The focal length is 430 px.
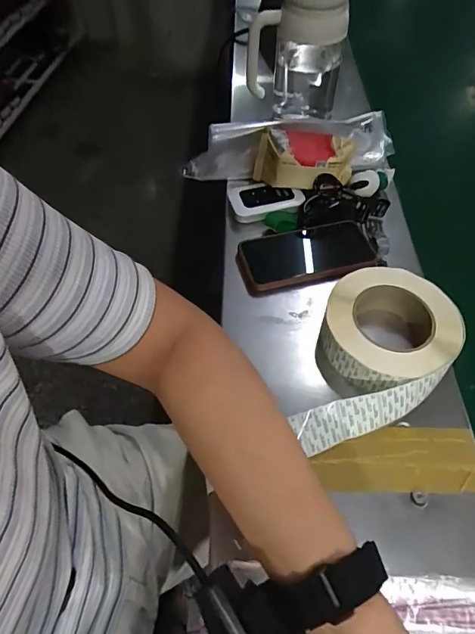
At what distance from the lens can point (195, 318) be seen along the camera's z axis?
1.062ft

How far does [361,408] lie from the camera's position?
1.302 feet

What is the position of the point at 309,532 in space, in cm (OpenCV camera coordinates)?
(4.2, 12.6, 25.3)

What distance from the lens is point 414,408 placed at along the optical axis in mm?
420

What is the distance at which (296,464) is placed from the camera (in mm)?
268

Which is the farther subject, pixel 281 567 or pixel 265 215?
pixel 265 215

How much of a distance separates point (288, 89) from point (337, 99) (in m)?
0.159

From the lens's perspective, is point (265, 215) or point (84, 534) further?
point (265, 215)

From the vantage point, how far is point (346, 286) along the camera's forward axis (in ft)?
1.539

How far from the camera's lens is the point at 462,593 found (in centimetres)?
31.3

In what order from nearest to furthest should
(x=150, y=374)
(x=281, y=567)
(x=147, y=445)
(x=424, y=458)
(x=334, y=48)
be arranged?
(x=281, y=567)
(x=150, y=374)
(x=424, y=458)
(x=147, y=445)
(x=334, y=48)

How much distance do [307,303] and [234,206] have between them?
0.173 m

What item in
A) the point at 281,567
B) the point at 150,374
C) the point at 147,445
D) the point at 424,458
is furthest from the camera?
the point at 147,445

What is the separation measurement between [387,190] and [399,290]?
200mm

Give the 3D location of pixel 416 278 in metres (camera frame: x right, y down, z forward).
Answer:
(0.190, -0.040, 0.461)

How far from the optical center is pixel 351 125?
62.1 centimetres

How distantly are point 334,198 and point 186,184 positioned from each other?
6.283 ft

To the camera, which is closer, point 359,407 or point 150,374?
point 150,374

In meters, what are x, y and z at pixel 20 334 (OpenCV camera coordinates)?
(-0.124, 0.010, 0.248)

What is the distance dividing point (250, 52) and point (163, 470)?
0.589 metres

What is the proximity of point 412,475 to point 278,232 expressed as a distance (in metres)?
0.315

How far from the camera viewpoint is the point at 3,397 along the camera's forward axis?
0.224 m

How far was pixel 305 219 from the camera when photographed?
555 mm
